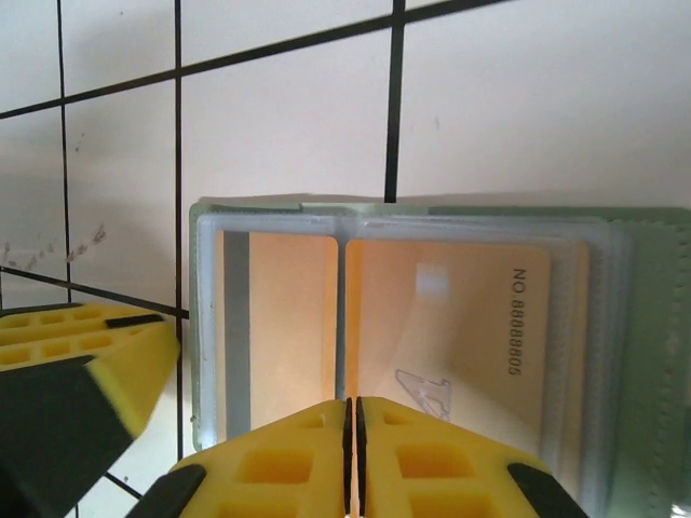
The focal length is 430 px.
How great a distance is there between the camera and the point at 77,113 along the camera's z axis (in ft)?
0.72

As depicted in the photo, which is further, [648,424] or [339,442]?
[648,424]

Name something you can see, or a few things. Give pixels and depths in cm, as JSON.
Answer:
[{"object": "printed number", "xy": [516, 332], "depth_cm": 10.1}]

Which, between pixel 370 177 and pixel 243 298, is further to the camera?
pixel 243 298

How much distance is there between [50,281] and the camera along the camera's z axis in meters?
0.25

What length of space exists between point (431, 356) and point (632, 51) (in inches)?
3.28

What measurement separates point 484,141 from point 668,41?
0.133 feet

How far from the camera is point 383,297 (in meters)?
0.12

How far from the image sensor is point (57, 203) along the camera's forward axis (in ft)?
0.78

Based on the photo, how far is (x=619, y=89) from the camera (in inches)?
3.62

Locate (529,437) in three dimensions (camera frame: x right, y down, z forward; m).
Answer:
(0.044, 0.042, 0.101)

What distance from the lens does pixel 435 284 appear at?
112mm

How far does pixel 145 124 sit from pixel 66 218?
88 mm

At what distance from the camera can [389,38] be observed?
4.76 inches

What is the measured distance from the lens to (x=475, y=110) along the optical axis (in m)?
0.11

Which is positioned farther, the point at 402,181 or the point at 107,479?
the point at 107,479

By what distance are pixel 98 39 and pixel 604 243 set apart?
0.23m

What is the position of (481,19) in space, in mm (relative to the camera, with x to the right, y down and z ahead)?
(34, -62, 107)
